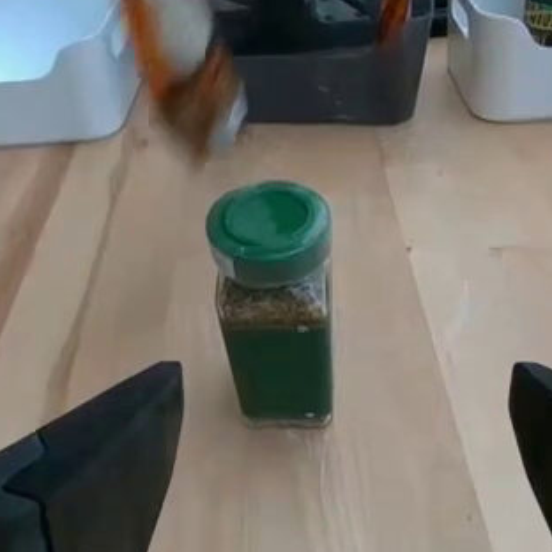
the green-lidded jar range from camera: 0.203 m
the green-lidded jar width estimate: 0.042 m
